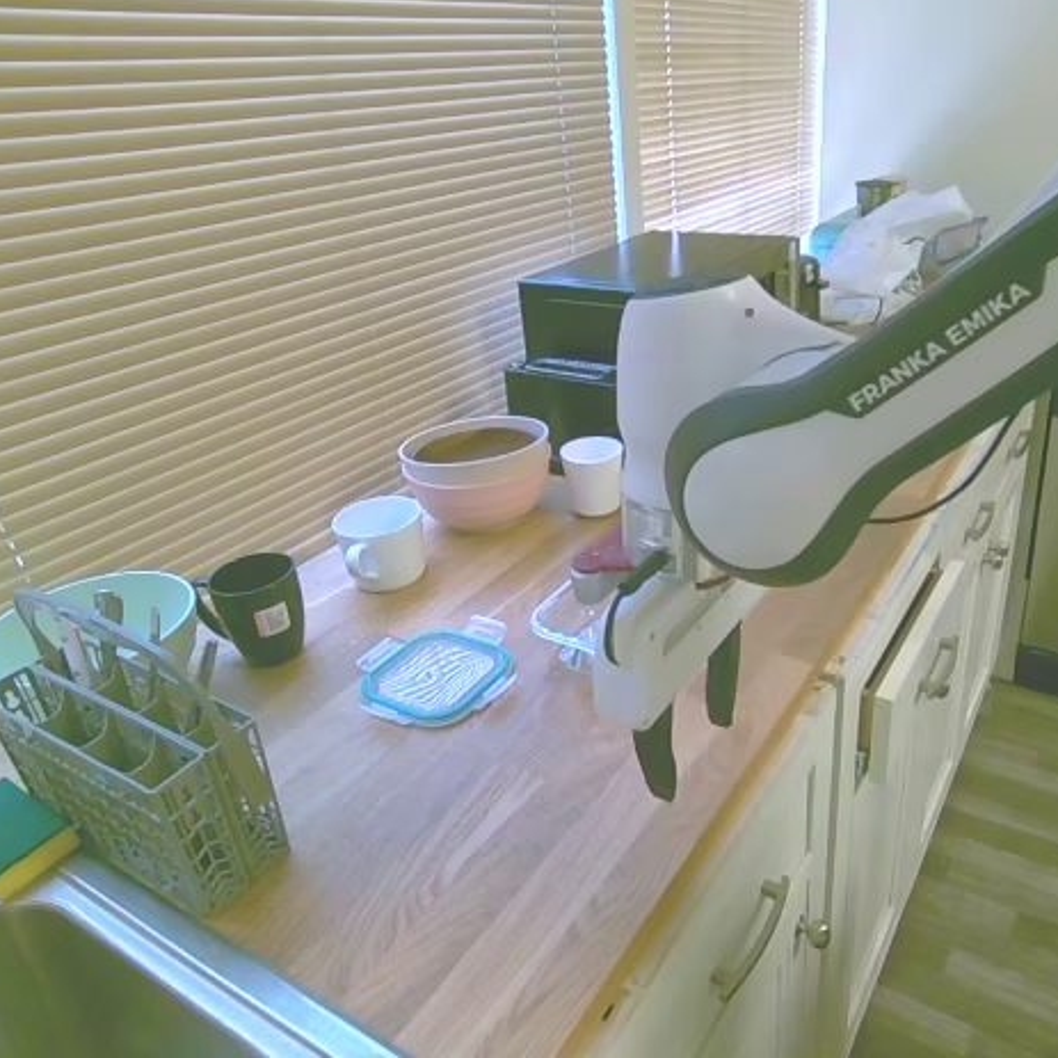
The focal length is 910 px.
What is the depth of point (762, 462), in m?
0.41
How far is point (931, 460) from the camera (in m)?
0.39
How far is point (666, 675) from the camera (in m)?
0.56
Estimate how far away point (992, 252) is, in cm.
36.1
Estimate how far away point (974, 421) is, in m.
0.38
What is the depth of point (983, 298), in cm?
35.8
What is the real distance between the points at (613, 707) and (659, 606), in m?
0.07
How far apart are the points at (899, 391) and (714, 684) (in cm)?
36.2
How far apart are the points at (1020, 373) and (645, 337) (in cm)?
21.3
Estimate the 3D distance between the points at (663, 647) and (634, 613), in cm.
3.9
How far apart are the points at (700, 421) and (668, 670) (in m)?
0.20
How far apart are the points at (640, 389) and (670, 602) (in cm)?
13.0
